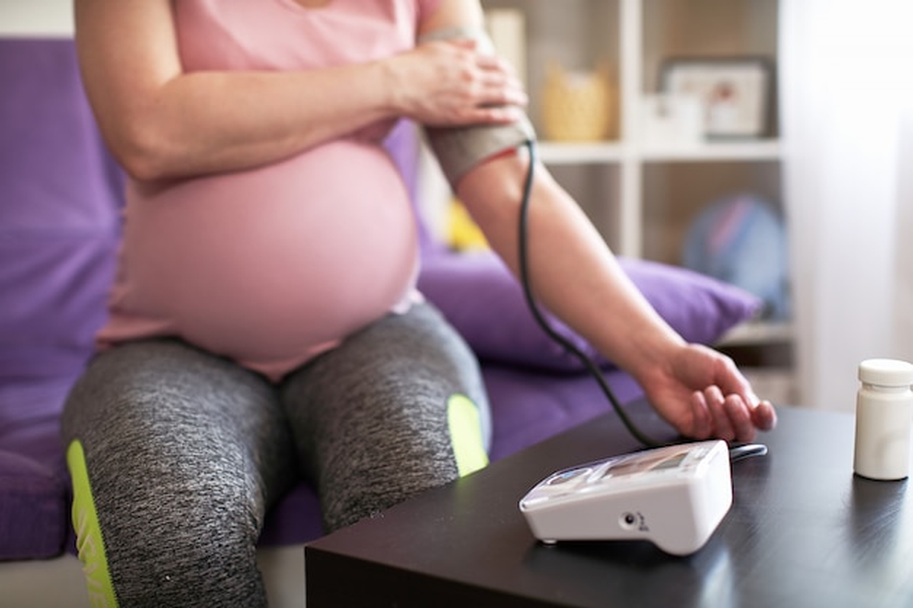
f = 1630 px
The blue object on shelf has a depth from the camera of 8.6 ft.
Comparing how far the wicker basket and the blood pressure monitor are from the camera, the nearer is the blood pressure monitor.
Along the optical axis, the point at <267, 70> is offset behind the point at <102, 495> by 0.7 ft.
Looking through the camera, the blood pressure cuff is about 5.3 ft away.
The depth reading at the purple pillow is 6.1 ft.
